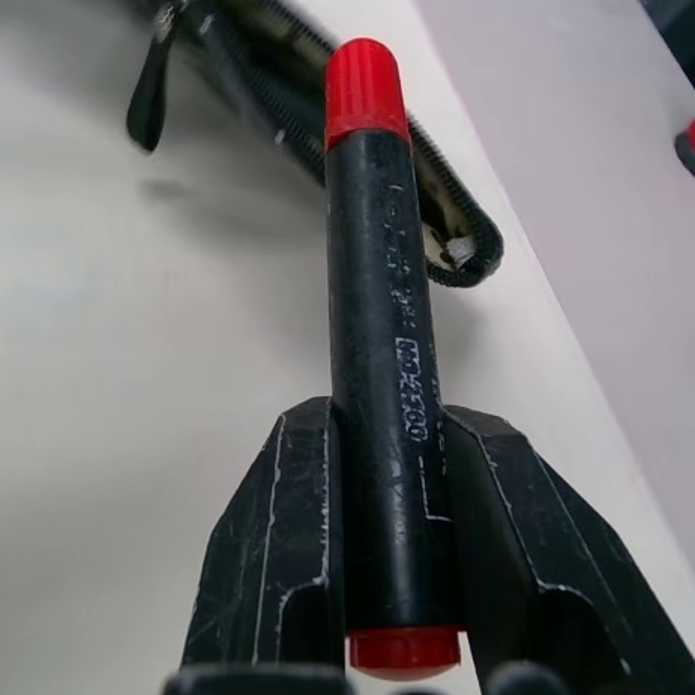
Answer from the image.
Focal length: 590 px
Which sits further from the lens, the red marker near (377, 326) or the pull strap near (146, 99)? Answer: The pull strap is deeper.
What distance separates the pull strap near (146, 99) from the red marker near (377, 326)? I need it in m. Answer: Just about 0.165 m.
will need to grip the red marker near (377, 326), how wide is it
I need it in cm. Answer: Maybe 1.7 cm.
